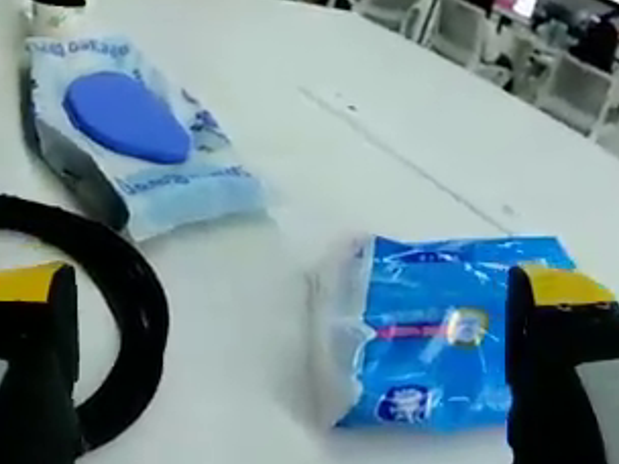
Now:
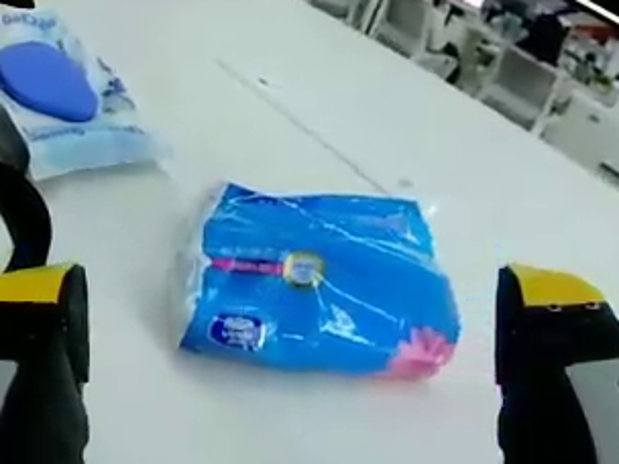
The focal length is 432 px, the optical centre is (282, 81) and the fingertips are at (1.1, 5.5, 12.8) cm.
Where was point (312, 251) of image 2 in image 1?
[477, 307]
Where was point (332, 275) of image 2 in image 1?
[495, 329]
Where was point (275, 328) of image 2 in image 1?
[441, 394]
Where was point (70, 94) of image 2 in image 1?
[157, 132]
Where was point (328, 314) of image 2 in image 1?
[490, 370]
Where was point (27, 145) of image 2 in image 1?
[124, 199]
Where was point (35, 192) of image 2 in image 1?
[137, 254]
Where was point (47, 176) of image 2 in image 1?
[150, 235]
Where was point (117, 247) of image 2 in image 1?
[237, 312]
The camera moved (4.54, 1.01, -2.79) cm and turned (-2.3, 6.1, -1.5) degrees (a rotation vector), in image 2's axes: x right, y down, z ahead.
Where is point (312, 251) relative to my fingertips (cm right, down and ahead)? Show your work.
In image 1: (477, 307)
Lens distortion: too large to triangulate
Depth ≈ 18.1 cm
Right of the camera ≈ 1.3 cm
Down from the camera ≈ 7.6 cm
From the fingertips = (right, down, depth) - fingertips = (1.3, 7.6, 18.1) - (1.1, 5.5, 12.8) = (0.2, 2.1, 5.3) cm
Would the fingertips close on that exact spot? no
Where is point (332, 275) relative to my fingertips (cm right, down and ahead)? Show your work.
In image 1: (495, 329)
Lens distortion: too large to triangulate
Depth ≈ 17.9 cm
Right of the camera ≈ 2.3 cm
Down from the camera ≈ 8.7 cm
From the fingertips = (right, down, depth) - fingertips = (2.3, 8.7, 17.9) - (1.1, 5.5, 12.8) = (1.2, 3.2, 5.1) cm
Would the fingertips close on that exact spot? no
